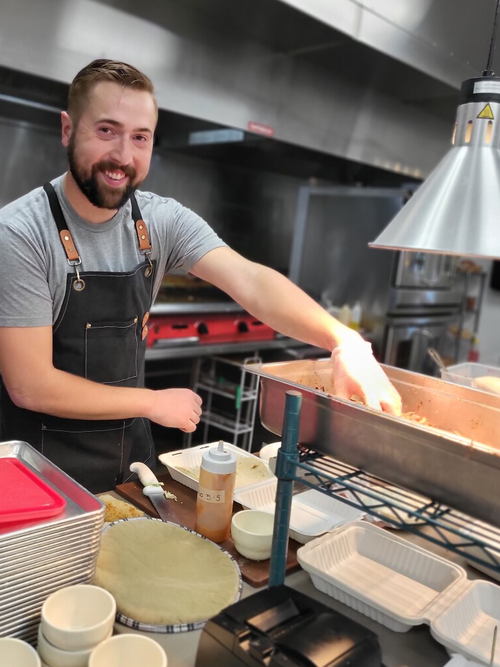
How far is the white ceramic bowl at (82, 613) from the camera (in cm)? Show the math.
Endpoints: (40, 617), (115, 617)
Actual span ≈ 11.3 cm
Span in the image = 115 − 40 = 75 px
Focal length ≈ 590 px
Distance from the camera = focal length × actual span ÷ span in the image = 590 × 11.3 ÷ 75 = 88.9 cm
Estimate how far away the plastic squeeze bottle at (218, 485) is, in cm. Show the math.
Endpoints: (221, 441), (212, 541)
Actual span ≈ 21.0 cm
Span in the image = √((221 − 212)² + (541 − 441)²) = 100 px
Distance from the camera = focal length × actual span ÷ span in the image = 590 × 21.0 ÷ 100 = 123.9 cm
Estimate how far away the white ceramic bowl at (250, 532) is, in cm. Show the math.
Endpoints: (252, 510), (252, 560)
Actual span ≈ 10.3 cm
Span in the image = 560 − 510 = 50 px
Distance from the camera = focal length × actual span ÷ span in the image = 590 × 10.3 ÷ 50 = 121.5 cm
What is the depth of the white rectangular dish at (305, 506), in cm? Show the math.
Endpoints: (234, 495), (363, 515)
Actual span ≈ 31.8 cm
Span in the image = √((363 − 234)² + (515 − 495)²) = 131 px
Distance from the camera = focal length × actual span ÷ span in the image = 590 × 31.8 ÷ 131 = 143.2 cm
